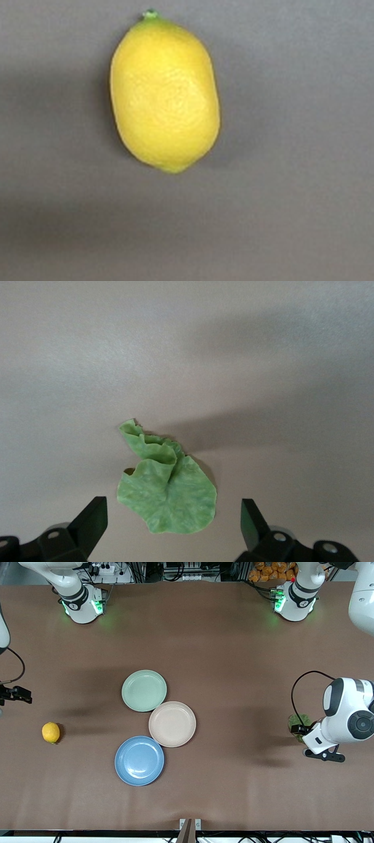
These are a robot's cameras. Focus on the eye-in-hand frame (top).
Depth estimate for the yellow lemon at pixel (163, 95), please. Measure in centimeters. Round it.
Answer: 34 centimeters
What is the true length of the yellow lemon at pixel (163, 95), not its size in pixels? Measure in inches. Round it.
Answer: 4 inches
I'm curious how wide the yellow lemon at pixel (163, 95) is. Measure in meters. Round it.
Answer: 0.06 meters
